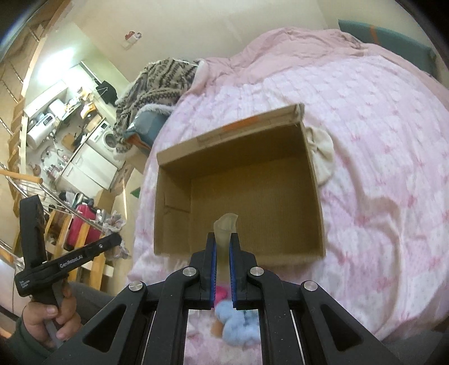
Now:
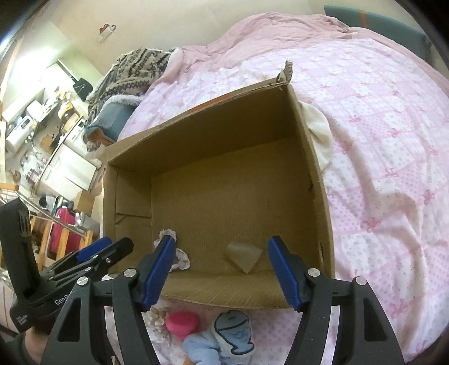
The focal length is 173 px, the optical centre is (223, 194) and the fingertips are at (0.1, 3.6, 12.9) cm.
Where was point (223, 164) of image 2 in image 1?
[251, 173]
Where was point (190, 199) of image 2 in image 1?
[223, 198]
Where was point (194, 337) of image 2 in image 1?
[225, 301]
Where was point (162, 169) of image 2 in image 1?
[202, 174]
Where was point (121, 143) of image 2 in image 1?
[168, 151]
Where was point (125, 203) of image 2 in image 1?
[172, 199]
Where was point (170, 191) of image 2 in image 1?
[207, 191]
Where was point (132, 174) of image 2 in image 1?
[177, 176]
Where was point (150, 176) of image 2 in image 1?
[191, 179]
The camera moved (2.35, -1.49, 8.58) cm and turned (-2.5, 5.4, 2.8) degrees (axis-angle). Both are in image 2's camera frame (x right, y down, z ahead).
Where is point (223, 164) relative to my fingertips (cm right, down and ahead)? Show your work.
Match in image 1: (251, 173)
Lens distortion: too large to triangulate
Depth by eye ≈ 25.3 cm
Right of the camera ≈ 0.1 cm
Down from the camera ≈ -4.5 cm
From the fingertips = (right, down, depth) - fingertips = (0.1, -4.5, 25.3) - (0.1, 3.6, 12.9) = (0.0, -8.1, 12.4) cm
Would the fingertips close on that exact spot? no
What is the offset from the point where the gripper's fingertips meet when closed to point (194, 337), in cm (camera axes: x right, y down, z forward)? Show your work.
Match in image 1: (225, 301)
Lens distortion: too large to triangulate
Depth by eye ≈ 15.5 cm
Right of the camera ≈ -3.4 cm
Down from the camera ≈ 17.3 cm
From the fingertips = (right, down, depth) - fingertips = (-3.4, 17.3, 15.5) - (0.1, 3.6, 12.9) = (-3.5, 13.7, 2.6) cm
Would the fingertips close on that exact spot? no
